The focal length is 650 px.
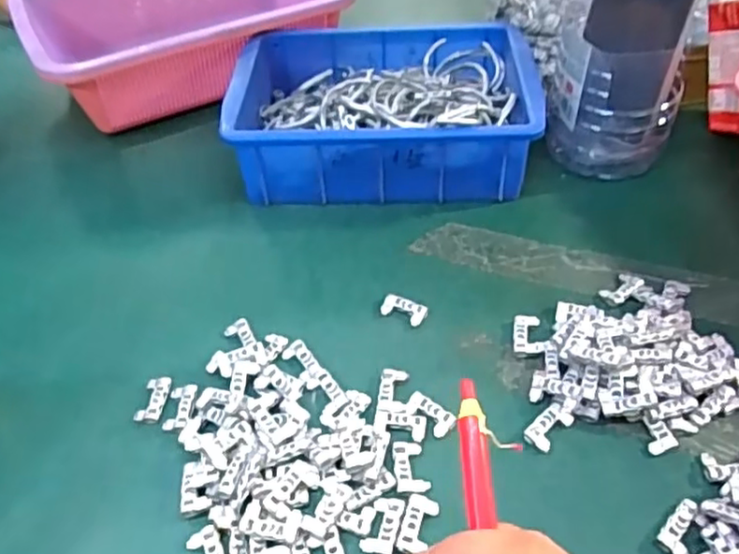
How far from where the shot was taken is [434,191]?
518 mm

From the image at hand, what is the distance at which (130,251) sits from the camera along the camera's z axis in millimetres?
501

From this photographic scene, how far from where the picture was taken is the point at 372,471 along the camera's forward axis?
35.5 centimetres

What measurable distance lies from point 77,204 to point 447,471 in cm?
37.6

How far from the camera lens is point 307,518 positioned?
0.337 m

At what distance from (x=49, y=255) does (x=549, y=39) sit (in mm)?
454

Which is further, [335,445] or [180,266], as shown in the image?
[180,266]

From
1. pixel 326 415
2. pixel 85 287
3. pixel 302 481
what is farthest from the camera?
pixel 85 287

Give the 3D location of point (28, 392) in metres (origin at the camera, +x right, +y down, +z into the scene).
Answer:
(-0.215, 0.073, 0.413)

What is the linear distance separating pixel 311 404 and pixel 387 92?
0.858 ft

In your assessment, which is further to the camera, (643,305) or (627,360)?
(643,305)

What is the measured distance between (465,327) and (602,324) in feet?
0.283

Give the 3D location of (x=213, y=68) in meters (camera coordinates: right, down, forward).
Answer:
(-0.144, -0.192, 0.605)

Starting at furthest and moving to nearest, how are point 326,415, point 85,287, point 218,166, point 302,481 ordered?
point 218,166
point 85,287
point 326,415
point 302,481

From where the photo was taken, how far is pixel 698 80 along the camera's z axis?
572mm

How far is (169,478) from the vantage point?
0.365 meters

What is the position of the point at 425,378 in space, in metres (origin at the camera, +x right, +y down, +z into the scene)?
(0.035, 0.063, 0.407)

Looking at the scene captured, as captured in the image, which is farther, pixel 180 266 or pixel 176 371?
pixel 180 266

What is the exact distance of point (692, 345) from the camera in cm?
40.2

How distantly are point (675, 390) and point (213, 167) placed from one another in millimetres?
405

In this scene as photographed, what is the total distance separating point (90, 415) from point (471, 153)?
1.049 ft

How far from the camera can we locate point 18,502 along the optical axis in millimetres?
363

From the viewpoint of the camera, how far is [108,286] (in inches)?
18.67
